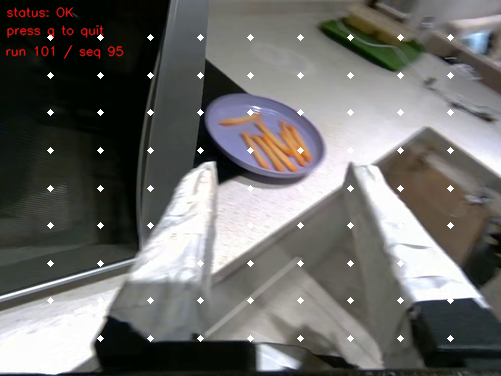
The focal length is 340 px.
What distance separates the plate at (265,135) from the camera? approx. 21.4 in
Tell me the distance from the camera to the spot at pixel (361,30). approx. 39.7 in
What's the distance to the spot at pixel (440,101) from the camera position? approx. 34.5 in
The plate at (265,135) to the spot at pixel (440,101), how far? approx. 23.3 in
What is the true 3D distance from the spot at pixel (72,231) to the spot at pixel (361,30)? approx. 38.6 in
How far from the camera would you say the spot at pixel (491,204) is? approx. 27.6 in
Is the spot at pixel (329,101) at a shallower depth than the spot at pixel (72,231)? no
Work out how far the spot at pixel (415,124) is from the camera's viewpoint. approx. 29.5 in
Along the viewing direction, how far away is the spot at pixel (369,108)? approx. 29.0 in
